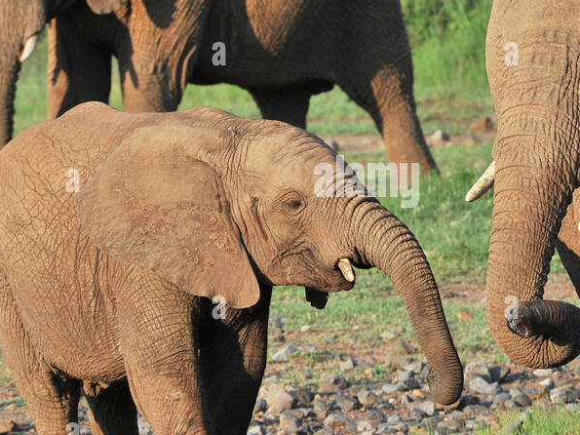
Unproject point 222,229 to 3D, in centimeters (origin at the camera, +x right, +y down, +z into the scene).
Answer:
(-24, 4, 708)

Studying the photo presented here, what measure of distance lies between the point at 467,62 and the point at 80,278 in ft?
37.2

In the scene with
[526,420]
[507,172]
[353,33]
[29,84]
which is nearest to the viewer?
[507,172]

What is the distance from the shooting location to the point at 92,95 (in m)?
12.1

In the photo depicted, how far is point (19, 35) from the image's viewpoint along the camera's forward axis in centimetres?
1133

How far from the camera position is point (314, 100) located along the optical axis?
18.6 m

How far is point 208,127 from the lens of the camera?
7.25m

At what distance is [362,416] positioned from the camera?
9.62m

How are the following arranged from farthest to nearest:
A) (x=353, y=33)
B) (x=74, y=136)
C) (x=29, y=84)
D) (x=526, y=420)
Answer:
(x=29, y=84)
(x=353, y=33)
(x=526, y=420)
(x=74, y=136)

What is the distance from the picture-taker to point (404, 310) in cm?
1159

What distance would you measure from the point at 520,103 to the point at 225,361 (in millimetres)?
1742

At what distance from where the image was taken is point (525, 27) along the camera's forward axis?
654 cm

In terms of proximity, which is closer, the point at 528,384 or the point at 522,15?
the point at 522,15

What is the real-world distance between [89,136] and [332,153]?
124cm

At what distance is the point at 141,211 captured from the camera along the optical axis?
23.8 feet

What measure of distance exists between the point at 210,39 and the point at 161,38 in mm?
498

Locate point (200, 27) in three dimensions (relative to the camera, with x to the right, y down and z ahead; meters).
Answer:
(-0.55, -1.17, 12.01)

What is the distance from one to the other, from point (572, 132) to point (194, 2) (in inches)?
233

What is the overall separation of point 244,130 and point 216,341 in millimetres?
881

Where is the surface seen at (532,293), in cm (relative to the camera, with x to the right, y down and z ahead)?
(78, 24, 624)

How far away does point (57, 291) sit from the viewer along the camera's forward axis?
768 centimetres

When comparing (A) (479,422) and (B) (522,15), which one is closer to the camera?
(B) (522,15)

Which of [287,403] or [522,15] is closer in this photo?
[522,15]
